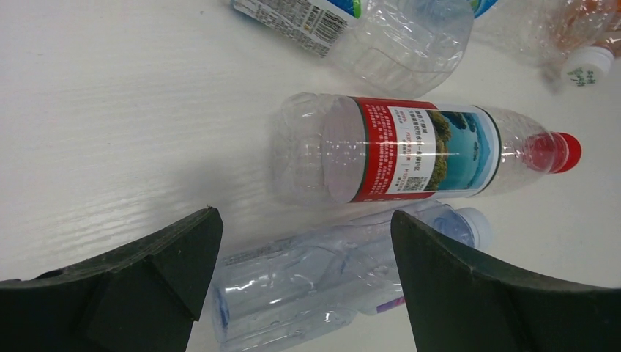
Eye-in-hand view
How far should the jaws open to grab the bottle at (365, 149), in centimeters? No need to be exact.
Roughly 6cm.

